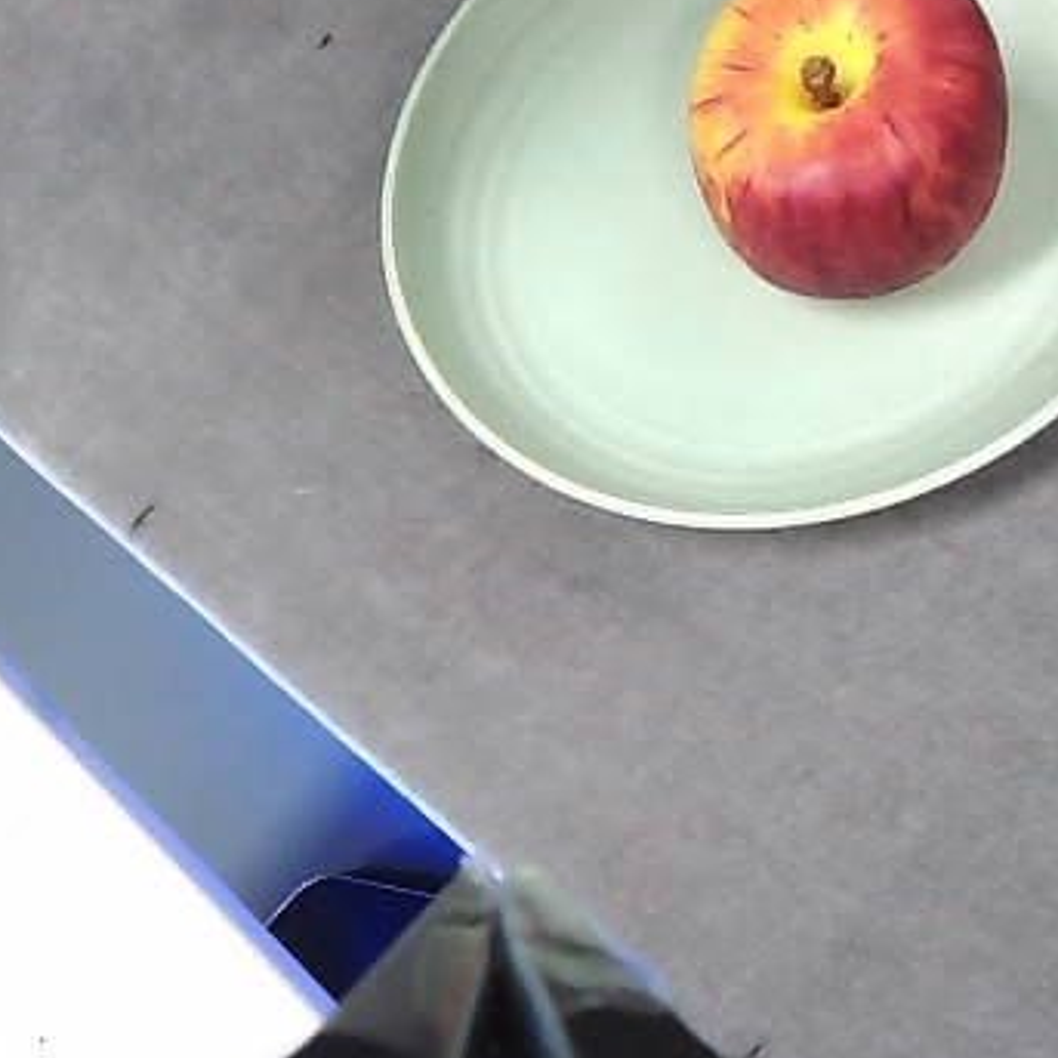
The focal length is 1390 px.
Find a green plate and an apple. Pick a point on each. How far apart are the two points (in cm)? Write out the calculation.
Green plate: pixel (569, 272), depth ~ 37.1 cm
Apple: pixel (846, 118), depth ~ 28.9 cm
Difference across the image ~ 5.4 cm
Depth difference = 37.1 - 28.9 = 8.2 cm
Straight-line distance = sqrt(difference across the image**2 + depth difference**2) = sqrt(5.4**2 + 8.2**2) = 9.8 cm
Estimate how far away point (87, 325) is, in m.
0.414
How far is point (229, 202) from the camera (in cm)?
41.4
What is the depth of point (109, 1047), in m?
0.360
